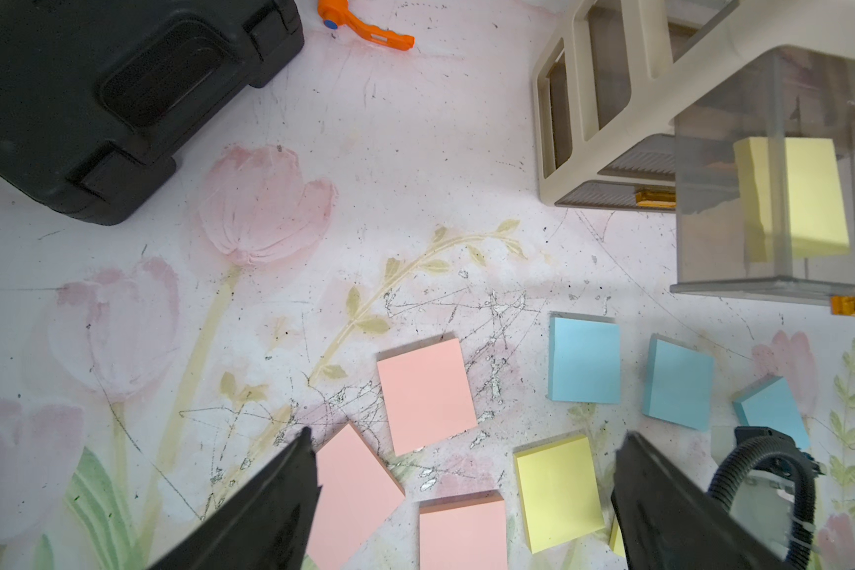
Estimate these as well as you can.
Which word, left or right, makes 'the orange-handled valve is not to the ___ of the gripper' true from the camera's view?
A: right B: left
A: right
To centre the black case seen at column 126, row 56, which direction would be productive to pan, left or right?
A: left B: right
A: left
